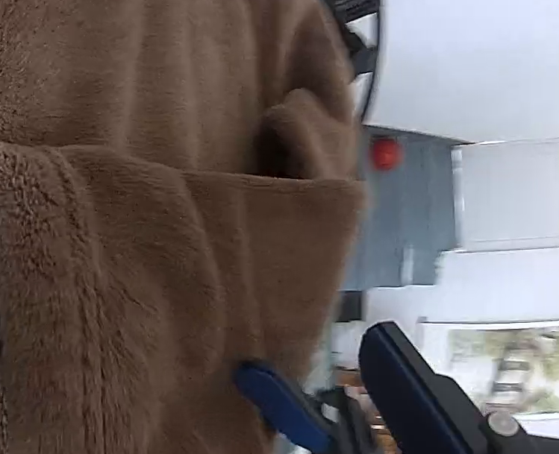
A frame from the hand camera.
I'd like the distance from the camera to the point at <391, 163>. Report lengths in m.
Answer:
2.89 m
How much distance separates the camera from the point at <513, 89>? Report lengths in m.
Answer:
1.91 m
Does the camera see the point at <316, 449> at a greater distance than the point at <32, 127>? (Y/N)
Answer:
Y
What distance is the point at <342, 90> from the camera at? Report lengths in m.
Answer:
0.33 m
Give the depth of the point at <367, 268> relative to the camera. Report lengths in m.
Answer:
2.89 m
